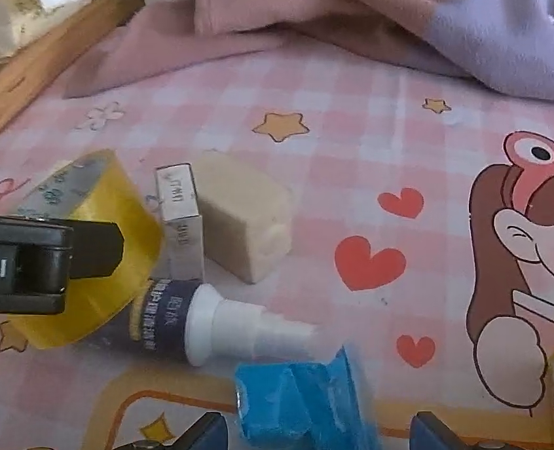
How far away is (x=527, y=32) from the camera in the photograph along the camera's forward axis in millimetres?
307

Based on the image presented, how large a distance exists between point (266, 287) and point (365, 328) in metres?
0.050

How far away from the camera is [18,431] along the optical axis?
0.180m

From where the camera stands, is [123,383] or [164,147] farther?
[164,147]

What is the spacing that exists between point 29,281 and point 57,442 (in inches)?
4.61

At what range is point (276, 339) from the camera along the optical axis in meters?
0.181

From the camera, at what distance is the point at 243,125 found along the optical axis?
1.052ft

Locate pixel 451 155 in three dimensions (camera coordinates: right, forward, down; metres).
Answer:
(0.106, 0.287, -0.045)

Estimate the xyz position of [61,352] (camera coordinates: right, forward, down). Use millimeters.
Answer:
(-101, 207, 56)

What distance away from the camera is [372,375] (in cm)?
18.9

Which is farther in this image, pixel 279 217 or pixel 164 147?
pixel 164 147

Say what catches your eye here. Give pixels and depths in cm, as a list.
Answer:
- beige block (247, 223): 20.1 cm
- blue packet (305, 416): 16.0 cm
- small box (181, 223): 18.6 cm
- white-capped bottle (200, 321): 18.0 cm

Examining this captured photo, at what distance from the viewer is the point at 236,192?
212 millimetres

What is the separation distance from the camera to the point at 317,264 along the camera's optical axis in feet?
0.761

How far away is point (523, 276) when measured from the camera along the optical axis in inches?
8.61

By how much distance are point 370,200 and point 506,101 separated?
16.3 cm

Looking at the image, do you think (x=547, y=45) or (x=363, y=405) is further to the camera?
(x=547, y=45)

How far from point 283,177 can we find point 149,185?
0.262ft
